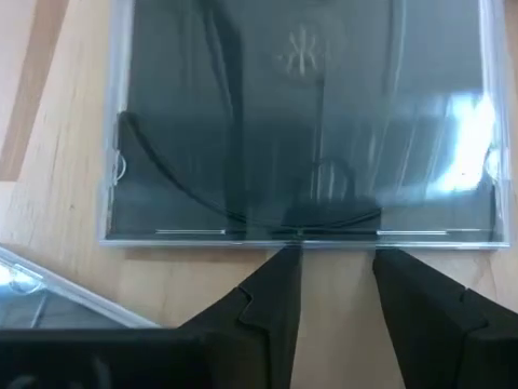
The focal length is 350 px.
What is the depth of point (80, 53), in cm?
12.0
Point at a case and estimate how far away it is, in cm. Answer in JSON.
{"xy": [308, 125], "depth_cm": 11.9}
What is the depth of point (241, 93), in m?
0.122
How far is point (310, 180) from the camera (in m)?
0.117
